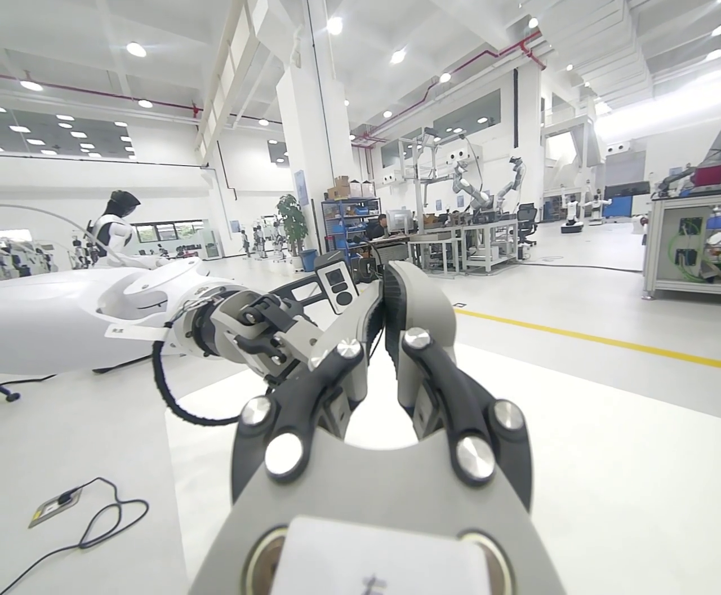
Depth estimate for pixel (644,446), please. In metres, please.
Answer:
approximately 0.344 metres
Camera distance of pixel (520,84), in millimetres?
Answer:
approximately 5707 millimetres
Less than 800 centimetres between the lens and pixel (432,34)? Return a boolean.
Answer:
true
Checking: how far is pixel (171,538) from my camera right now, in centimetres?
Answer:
approximately 98.2 centimetres
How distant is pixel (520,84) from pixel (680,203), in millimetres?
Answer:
approximately 5206 millimetres
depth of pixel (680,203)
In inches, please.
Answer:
approximately 84.5 inches
